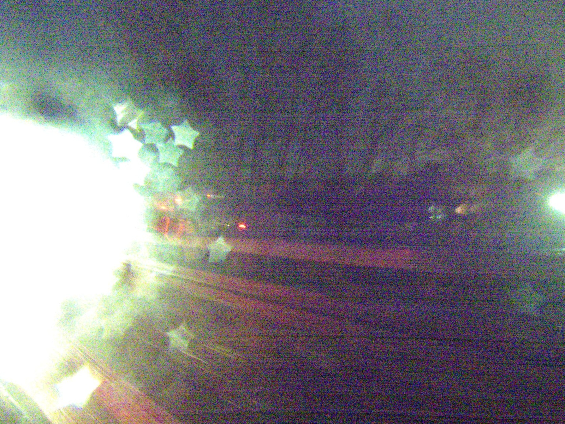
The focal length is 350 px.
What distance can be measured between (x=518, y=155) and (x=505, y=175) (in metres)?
0.85

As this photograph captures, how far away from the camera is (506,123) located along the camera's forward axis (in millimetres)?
13965

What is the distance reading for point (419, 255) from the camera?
37.6 m

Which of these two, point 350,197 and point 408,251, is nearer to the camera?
point 350,197

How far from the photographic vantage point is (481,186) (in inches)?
545

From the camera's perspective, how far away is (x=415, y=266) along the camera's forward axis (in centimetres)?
2647

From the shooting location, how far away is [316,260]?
28.0m

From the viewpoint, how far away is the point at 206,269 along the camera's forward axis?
13.6 metres

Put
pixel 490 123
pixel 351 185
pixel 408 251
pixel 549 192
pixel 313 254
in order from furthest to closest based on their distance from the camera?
pixel 408 251, pixel 313 254, pixel 351 185, pixel 549 192, pixel 490 123

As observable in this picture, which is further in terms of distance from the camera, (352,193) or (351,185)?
(351,185)

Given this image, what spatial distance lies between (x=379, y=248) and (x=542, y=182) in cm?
3061

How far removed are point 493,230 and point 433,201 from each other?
13435 millimetres

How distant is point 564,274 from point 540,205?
46.0 feet

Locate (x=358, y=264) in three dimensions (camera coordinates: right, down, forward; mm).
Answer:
(5636, 3796, 25909)

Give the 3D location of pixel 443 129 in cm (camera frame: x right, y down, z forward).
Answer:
(635, -317, 1378)

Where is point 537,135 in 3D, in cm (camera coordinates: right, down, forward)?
(969, -283, 1321)

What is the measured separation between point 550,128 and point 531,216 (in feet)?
11.4

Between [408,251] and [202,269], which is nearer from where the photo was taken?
[202,269]

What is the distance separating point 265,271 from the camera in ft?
52.9

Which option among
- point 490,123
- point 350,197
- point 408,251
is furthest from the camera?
point 408,251

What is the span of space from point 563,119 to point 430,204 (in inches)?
717

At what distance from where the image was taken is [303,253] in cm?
3564

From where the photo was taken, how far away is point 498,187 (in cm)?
1423
